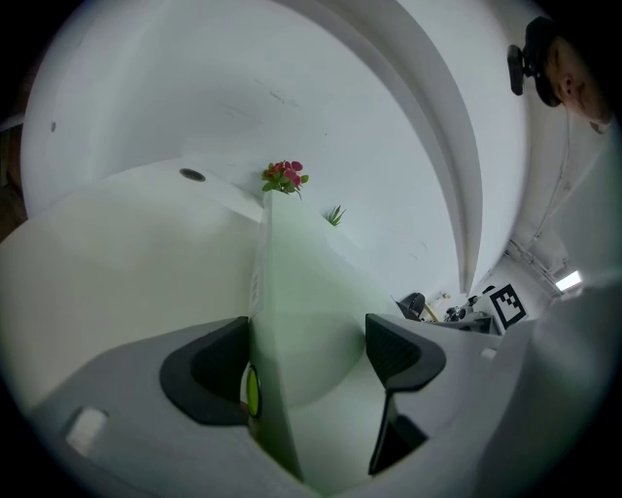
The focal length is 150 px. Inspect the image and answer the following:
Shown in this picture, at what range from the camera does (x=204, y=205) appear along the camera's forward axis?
9.43 inches

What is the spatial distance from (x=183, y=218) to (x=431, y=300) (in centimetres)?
226.3

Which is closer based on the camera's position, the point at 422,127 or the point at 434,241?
the point at 422,127

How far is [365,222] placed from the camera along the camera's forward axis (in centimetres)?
60.5

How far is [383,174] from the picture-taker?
501 millimetres

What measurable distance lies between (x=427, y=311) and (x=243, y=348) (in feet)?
6.573

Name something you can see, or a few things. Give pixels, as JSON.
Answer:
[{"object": "board", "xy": [311, 321]}]

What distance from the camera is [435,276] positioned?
3.943ft

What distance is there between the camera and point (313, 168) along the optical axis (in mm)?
432

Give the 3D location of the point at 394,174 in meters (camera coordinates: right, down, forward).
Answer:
(0.332, -0.293, 0.511)

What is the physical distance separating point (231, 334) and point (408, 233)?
2.915 feet

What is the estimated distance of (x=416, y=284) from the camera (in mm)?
1125

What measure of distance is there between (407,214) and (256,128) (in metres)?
0.727

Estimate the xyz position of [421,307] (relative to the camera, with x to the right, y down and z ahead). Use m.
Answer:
(1.095, 0.608, 1.207)

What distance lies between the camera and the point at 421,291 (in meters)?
1.256

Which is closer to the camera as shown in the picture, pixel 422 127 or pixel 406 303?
pixel 422 127

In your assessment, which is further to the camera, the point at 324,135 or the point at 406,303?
the point at 406,303

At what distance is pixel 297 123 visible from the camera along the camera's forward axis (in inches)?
13.62
